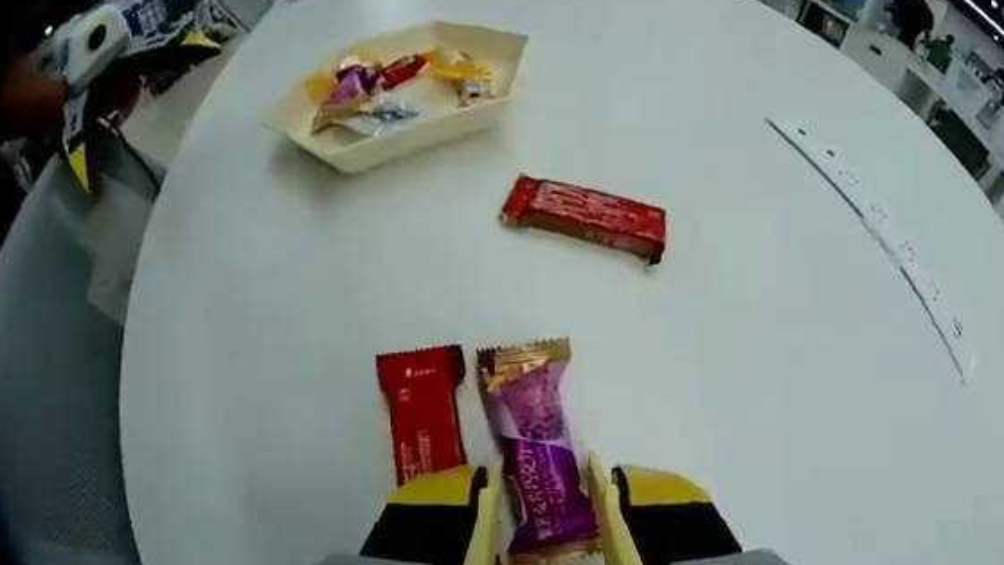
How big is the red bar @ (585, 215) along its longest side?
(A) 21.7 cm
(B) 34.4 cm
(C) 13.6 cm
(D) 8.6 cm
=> D
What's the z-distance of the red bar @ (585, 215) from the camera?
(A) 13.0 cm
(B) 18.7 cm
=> B
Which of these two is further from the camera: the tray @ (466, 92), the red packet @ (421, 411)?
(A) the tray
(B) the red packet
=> A
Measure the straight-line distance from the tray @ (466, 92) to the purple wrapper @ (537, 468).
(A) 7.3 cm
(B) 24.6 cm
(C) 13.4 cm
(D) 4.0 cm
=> B
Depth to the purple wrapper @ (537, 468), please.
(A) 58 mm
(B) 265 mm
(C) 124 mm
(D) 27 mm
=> C
